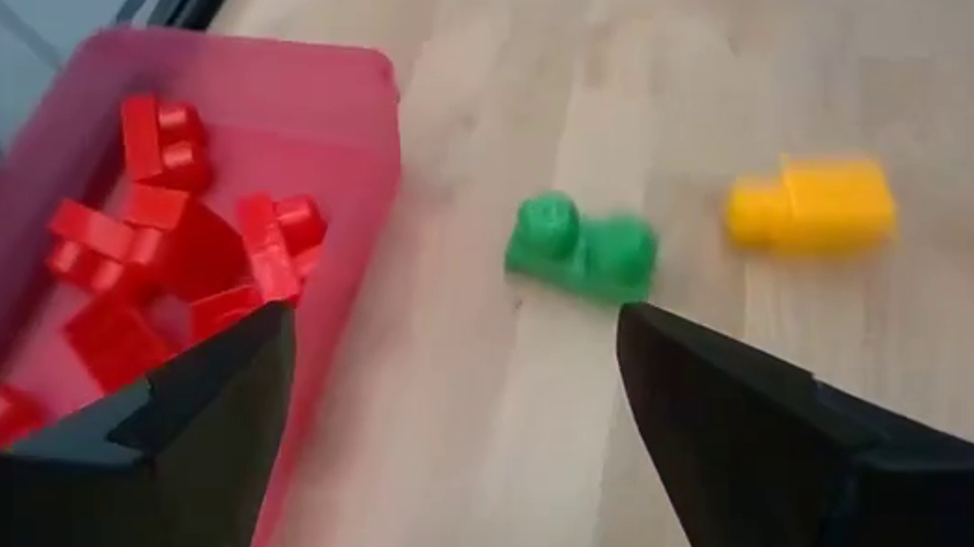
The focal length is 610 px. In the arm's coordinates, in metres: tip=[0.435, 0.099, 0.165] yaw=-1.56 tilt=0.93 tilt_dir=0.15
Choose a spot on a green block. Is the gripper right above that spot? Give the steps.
Green block: pixel (589, 253)
Going straight down, the gripper lands at: (506, 492)
Offset right in the image ≈ 0.044 m
Offset up in the image ≈ 0.088 m
Image right, in the arm's axes = (cos(yaw), sin(yaw)) = (cos(-1.56), sin(-1.56)) = (0.011, -1.000)
Image up, in the arm's axes = (-sin(yaw), cos(yaw)) = (1.000, 0.011)
Move = offset right · image right + offset up · image up = 0.044 · (0.011, -1.000) + 0.088 · (1.000, 0.011) = (0.088, -0.043) m
Target = tip + move = (0.435, 0.099) + (0.088, -0.043) = (0.523, 0.056) m
Distance to move = √(0.088² + (-0.043)²) = 0.098 m
Lined up (within 0.02 m)? 0.098 ≥ 0.02, so no
